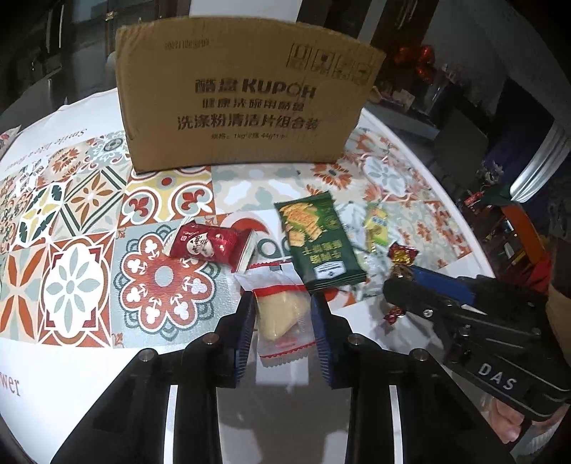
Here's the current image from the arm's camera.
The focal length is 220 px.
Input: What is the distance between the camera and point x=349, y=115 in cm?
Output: approx. 19.1 centimeters
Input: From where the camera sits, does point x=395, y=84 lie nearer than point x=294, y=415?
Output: no
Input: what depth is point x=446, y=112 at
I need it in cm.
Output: approx. 218.2 centimeters
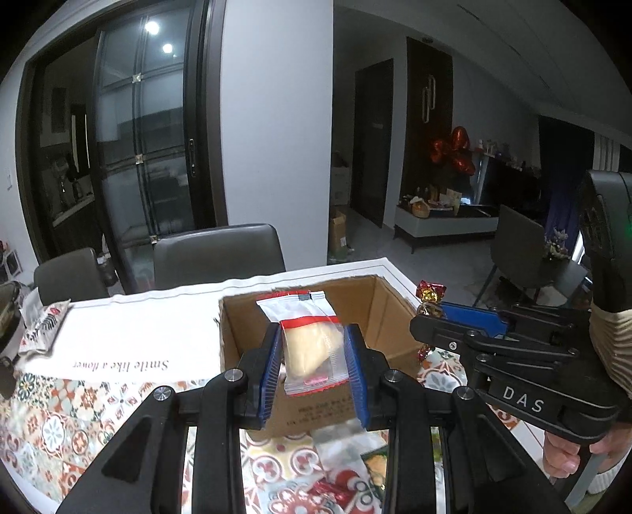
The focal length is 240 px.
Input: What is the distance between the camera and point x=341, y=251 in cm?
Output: approx. 164.1 centimeters
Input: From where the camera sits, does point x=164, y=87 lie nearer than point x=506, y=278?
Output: yes
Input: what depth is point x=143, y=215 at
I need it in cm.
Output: approx. 119.1 centimeters
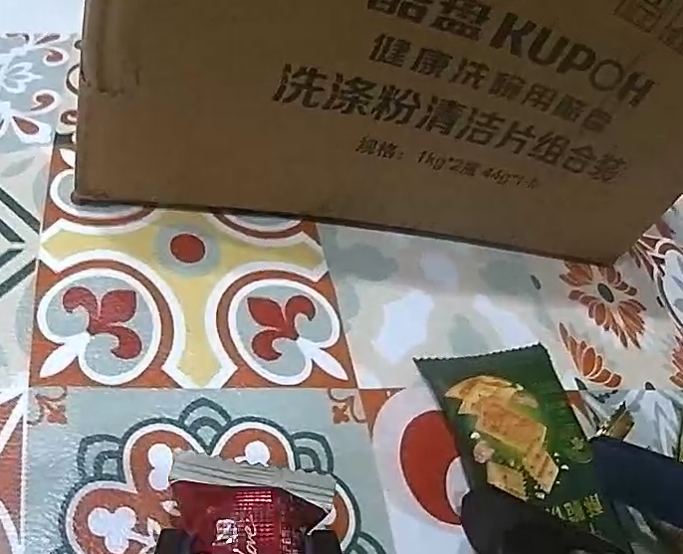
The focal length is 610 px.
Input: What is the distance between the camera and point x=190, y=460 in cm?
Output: approx. 12.6 centimeters
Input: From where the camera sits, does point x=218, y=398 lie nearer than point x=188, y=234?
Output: yes
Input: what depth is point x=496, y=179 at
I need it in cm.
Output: approx. 21.1 centimeters
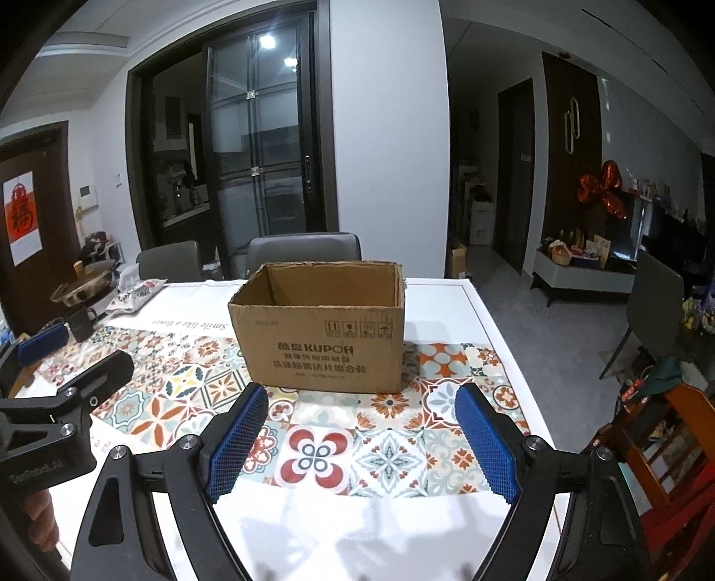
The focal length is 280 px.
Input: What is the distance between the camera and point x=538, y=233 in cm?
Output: approx. 213.2 centimeters
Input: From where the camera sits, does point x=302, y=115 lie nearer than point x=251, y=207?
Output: yes
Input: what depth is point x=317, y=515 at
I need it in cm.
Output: approx. 23.6 centimeters
